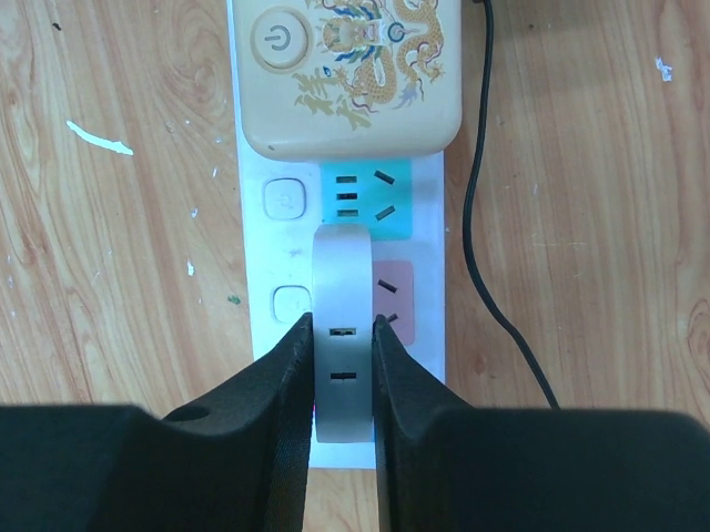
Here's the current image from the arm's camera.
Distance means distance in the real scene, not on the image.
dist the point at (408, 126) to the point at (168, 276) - 15.5 cm
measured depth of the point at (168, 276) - 22.7 cm
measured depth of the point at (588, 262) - 20.4 cm
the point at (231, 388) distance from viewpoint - 8.9 cm
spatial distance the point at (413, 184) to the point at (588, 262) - 9.0 cm
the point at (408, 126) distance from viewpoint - 11.7 cm
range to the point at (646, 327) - 20.6 cm
